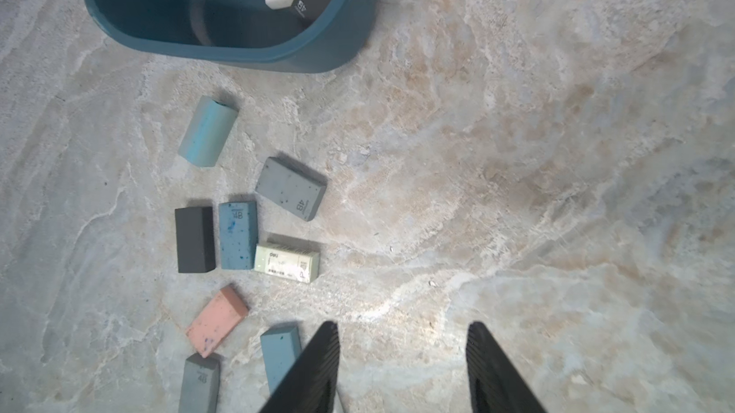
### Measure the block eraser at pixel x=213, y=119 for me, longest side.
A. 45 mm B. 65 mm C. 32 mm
A

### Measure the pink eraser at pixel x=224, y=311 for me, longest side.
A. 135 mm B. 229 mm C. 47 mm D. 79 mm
C

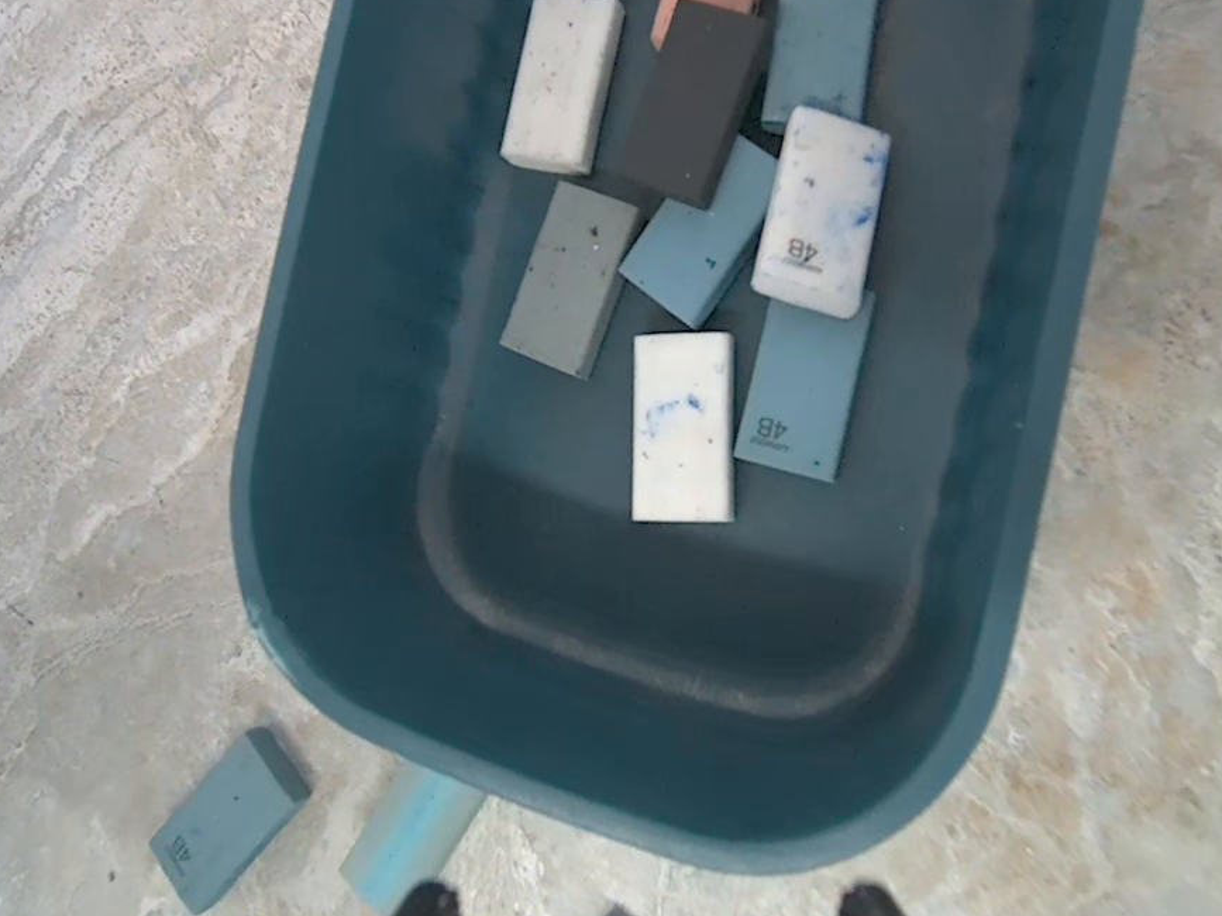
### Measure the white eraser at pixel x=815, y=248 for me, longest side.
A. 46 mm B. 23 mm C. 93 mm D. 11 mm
A

